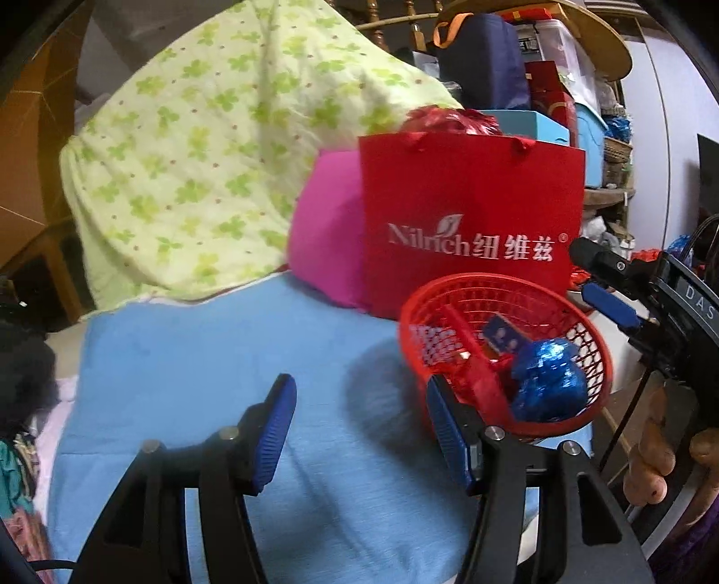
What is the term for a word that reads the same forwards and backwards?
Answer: A palindrome
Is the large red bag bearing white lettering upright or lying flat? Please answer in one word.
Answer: Upright
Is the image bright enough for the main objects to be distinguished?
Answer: Yes, the scene is lit well enough for the main objects to be distinguished clearly.
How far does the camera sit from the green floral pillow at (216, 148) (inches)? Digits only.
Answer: 33.6
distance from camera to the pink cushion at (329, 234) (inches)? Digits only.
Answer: 22.1
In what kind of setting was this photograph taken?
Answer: A cluttered indoor room
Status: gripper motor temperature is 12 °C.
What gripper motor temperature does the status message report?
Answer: The status message reports a gripper motor temperature of 12 °C.
